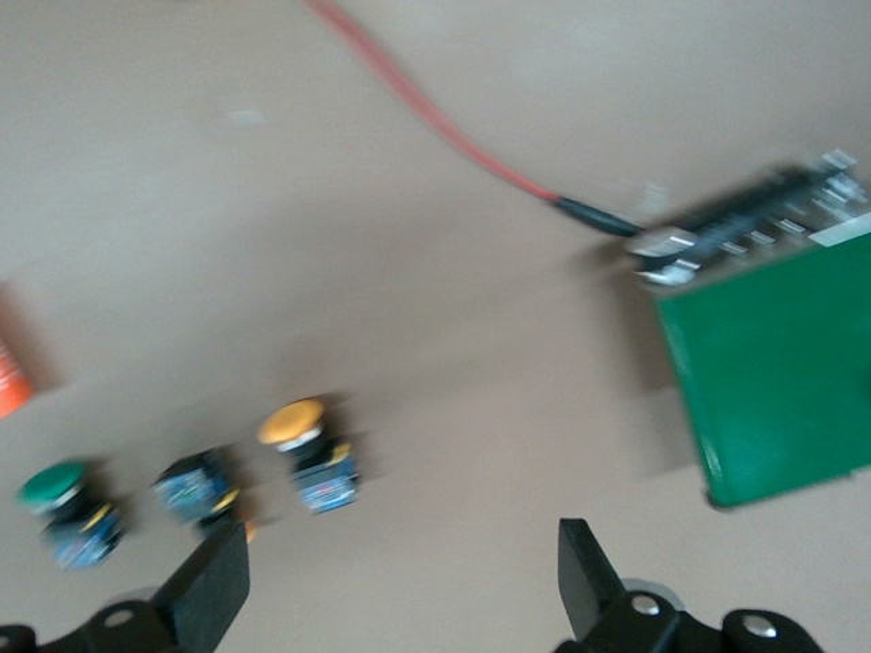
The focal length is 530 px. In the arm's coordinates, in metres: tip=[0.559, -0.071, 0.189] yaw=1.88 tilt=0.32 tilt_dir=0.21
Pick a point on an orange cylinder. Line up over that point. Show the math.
Orange cylinder: pixel (17, 391)
Going straight down, the gripper lands at: (432, 305)
Offset right in the image ~ -0.286 m
Offset up in the image ~ -0.051 m
Image right, in the arm's axes = (cos(yaw), sin(yaw)) = (cos(1.88), sin(1.88)) = (-0.304, 0.953)
Image up, in the arm's axes = (-sin(yaw), cos(yaw)) = (-0.953, -0.304)
Move = offset right * image right + offset up * image up = -0.286 * (-0.304, 0.953) + (-0.051) * (-0.953, -0.304) = (0.136, -0.257) m
Target = tip + move = (0.559, -0.071) + (0.136, -0.257) = (0.695, -0.328) m
Distance to move = sqrt(0.136**2 + (-0.257)**2) = 0.291 m
Lined up to begin with (within 0.02 m)? 0.291 >= 0.02, so no
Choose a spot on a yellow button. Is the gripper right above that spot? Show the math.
Yellow button: pixel (297, 418)
Going straight down, the gripper lands at: (432, 305)
Offset right in the image ~ -0.092 m
Offset up in the image ~ -0.072 m
Image right, in the arm's axes = (cos(yaw), sin(yaw)) = (cos(1.88), sin(1.88)) = (-0.304, 0.953)
Image up, in the arm's axes = (-sin(yaw), cos(yaw)) = (-0.953, -0.304)
Move = offset right * image right + offset up * image up = -0.092 * (-0.304, 0.953) + (-0.072) * (-0.953, -0.304) = (0.097, -0.066) m
Target = tip + move = (0.559, -0.071) + (0.097, -0.066) = (0.656, -0.137) m
Distance to move = sqrt(0.097**2 + (-0.066)**2) = 0.117 m
Lined up (within 0.02 m)? 0.117 >= 0.02, so no
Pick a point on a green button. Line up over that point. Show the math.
Green button: pixel (61, 476)
Going straight down, the gripper lands at: (432, 305)
Offset right in the image ~ -0.278 m
Offset up in the image ~ -0.125 m
Image right, in the arm's axes = (cos(yaw), sin(yaw)) = (cos(1.88), sin(1.88)) = (-0.304, 0.953)
Image up, in the arm's axes = (-sin(yaw), cos(yaw)) = (-0.953, -0.304)
Move = offset right * image right + offset up * image up = -0.278 * (-0.304, 0.953) + (-0.125) * (-0.953, -0.304) = (0.204, -0.227) m
Target = tip + move = (0.559, -0.071) + (0.204, -0.227) = (0.763, -0.298) m
Distance to move = sqrt(0.204**2 + (-0.227)**2) = 0.305 m
Lined up to begin with (within 0.02 m)? 0.305 >= 0.02, so no
